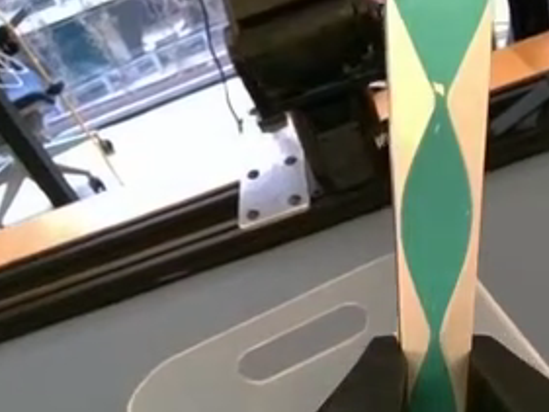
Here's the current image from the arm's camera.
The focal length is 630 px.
closest to cam between point 69,49 and point 544,40?
point 544,40
Can you tell how far point 538,8 is from the camera? Roughly is fine. Write numbers in words.
one hundred sixteen centimetres
Give me the range from the camera to point 274,227. Roughly is fine. Write numbers in words.
forty-two centimetres
Let me know the depth of point 305,206. Roughly is fine. Write numbers in words.
forty-two centimetres
How much distance separates the camera from point 26,180? Roughly is fine. Write numbers in words.
two hundred ninety-two centimetres
What depth would a depth sensor at the camera report for point 376,241? Roughly is fine. Write numbers in words.
thirty-nine centimetres
What is the Euclidean distance between point 69,49 and point 544,40? Roughly is fine. Write numbers in words.
two hundred ninety-five centimetres
Checking: how far is point 376,241 from point 26,180? Roughly is fine. Write numbers in words.
two hundred seventy-six centimetres
